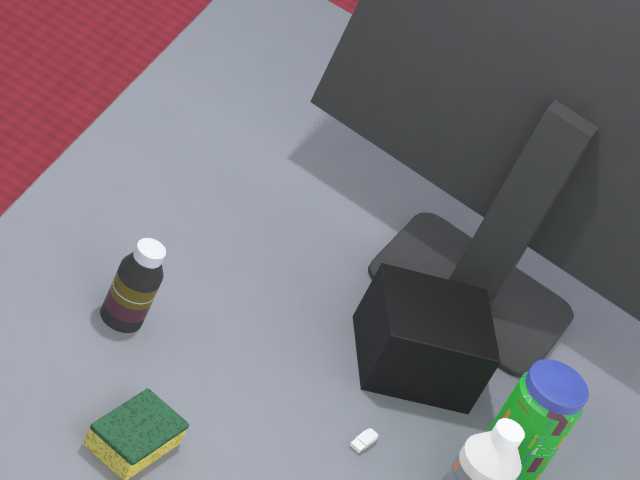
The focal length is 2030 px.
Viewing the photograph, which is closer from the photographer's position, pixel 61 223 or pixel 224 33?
pixel 61 223

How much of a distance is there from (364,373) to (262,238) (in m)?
0.218

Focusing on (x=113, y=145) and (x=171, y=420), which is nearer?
(x=171, y=420)

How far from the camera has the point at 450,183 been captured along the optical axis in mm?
2264

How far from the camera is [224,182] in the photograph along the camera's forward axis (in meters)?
2.304

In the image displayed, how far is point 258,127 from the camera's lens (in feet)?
7.897

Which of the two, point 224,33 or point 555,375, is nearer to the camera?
point 555,375

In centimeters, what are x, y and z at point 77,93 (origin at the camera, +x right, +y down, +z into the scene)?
(-42.4, -25.6, 355.4)

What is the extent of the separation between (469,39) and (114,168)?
41.7 centimetres

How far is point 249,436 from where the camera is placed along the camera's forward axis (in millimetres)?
2018

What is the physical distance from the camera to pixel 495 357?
2119 millimetres

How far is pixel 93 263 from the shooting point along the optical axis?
6.953 ft

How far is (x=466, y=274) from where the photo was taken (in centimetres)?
227.5

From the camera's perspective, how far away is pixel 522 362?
225.2 cm

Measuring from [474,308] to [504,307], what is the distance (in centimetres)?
15.4

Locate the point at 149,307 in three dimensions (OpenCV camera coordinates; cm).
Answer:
(-17.2, 6.8, 205.3)

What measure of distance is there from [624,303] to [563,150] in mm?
198
